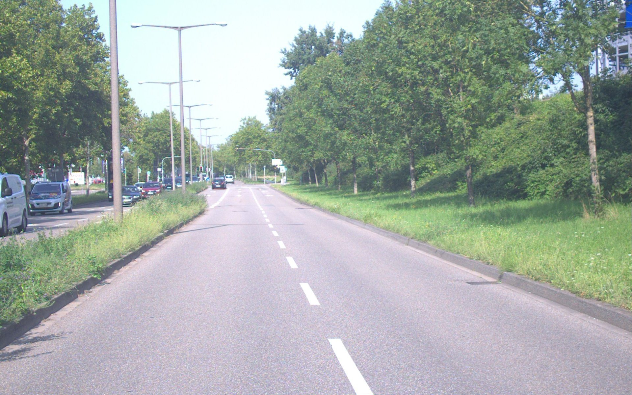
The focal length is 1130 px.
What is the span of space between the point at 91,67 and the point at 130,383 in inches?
2748

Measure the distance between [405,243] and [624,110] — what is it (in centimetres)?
1755

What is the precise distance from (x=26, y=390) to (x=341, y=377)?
2.44 metres

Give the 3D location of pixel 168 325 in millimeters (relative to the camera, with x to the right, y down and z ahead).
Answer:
(-1573, 1419, 12176)

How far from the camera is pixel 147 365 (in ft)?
31.5

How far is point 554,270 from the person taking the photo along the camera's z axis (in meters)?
15.4

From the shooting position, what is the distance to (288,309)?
44.7ft

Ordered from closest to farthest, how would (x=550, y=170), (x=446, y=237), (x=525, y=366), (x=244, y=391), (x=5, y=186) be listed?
1. (x=244, y=391)
2. (x=525, y=366)
3. (x=446, y=237)
4. (x=5, y=186)
5. (x=550, y=170)

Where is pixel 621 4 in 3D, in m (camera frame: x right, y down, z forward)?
(6.78, -4.14, 24.84)

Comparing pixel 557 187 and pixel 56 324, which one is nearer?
pixel 56 324

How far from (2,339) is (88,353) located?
0.98 metres

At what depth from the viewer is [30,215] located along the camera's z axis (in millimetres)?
36407

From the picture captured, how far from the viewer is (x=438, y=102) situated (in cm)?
4429

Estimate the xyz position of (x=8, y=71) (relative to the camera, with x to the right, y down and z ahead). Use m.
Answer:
(-14.22, -5.63, 52.54)

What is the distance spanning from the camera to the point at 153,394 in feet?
27.1

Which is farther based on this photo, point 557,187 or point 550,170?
point 550,170

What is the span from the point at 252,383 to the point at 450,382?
1.53 meters

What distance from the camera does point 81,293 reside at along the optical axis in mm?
14104

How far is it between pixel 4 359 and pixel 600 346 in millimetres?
5470

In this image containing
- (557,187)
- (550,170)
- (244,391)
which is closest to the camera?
(244,391)

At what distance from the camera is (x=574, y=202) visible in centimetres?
3627

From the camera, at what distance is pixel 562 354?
33.4 ft

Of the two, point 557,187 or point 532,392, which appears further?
point 557,187
